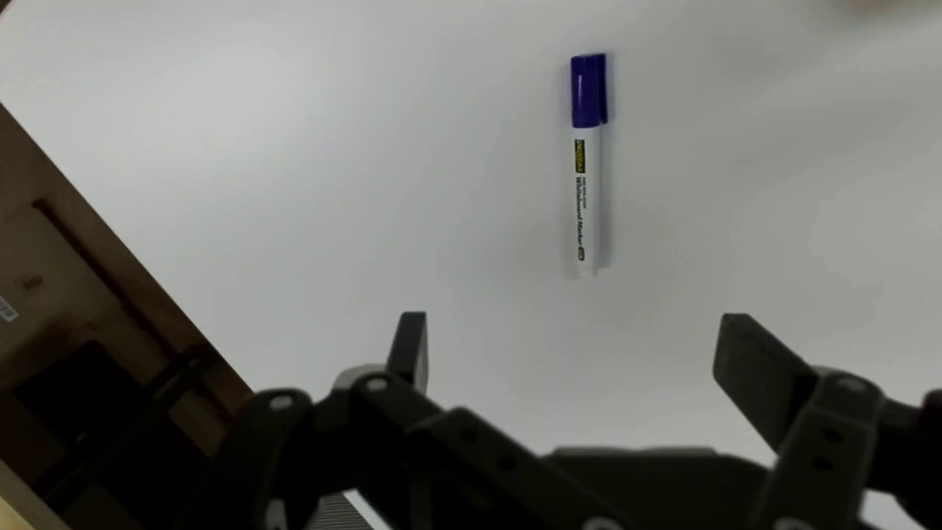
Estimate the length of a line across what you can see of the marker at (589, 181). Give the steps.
Physical size ≈ 13.0 cm
Edges: (588, 54), (591, 275)
Apparent size = √((591 - 588)² + (275 - 54)²) = 221 px
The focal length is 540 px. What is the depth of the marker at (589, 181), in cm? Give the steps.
Distance = focal length × physical size / apparent size = 540 × 13.0 / 221 = 31.8 cm
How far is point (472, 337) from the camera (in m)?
0.395
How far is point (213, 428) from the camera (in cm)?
164.2
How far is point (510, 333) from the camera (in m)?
0.387
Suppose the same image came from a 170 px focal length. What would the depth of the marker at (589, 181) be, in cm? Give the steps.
Distance = focal length × physical size / apparent size = 170 × 13.0 / 221 = 10.0 cm
